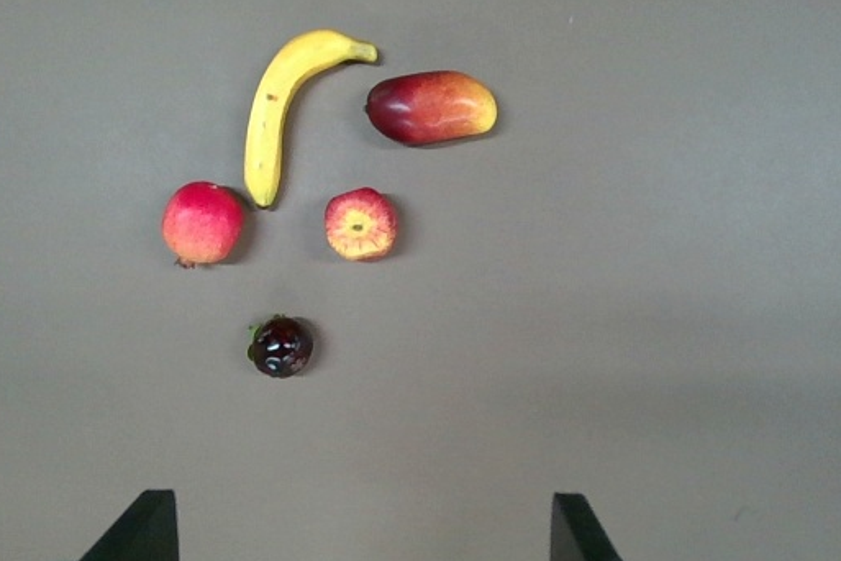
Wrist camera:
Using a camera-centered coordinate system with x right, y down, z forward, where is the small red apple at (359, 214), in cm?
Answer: (-4.0, -6.6, 58.4)
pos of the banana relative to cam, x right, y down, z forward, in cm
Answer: (-8.3, -22.6, 60.8)
